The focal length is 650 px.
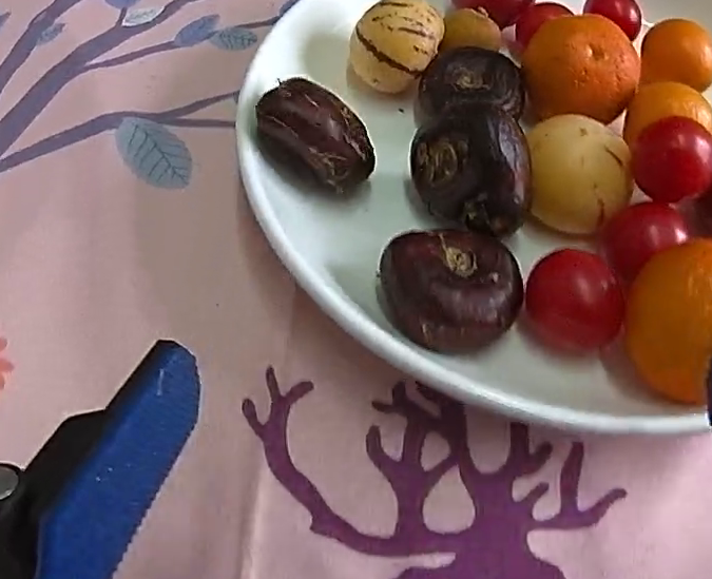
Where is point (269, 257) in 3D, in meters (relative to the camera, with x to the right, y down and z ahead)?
(-0.029, -0.010, 0.220)

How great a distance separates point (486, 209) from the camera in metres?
0.19

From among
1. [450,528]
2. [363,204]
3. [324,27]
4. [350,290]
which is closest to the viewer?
[450,528]

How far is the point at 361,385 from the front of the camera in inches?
7.68

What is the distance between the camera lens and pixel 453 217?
204 mm

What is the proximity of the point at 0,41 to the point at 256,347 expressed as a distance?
23.7cm

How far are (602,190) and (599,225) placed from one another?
12 mm

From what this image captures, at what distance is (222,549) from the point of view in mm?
167

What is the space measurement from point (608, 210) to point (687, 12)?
0.524 ft

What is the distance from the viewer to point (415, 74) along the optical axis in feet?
0.78

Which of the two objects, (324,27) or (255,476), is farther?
(324,27)

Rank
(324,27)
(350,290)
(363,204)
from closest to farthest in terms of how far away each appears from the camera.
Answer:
(350,290) → (363,204) → (324,27)

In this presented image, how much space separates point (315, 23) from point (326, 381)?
148mm

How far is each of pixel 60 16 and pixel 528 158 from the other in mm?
263

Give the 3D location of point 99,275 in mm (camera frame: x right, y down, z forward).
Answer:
(-90, -2, 216)

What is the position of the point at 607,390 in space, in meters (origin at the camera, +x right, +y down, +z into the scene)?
(0.071, 0.031, 0.178)

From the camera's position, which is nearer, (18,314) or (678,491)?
(678,491)

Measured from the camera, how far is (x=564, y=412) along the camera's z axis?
14.9 centimetres

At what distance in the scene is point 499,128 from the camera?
19.1 centimetres

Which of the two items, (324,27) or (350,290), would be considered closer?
(350,290)

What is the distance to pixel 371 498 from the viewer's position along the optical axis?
0.576 ft

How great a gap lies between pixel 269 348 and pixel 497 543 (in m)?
0.09

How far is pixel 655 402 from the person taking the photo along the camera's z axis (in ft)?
0.56
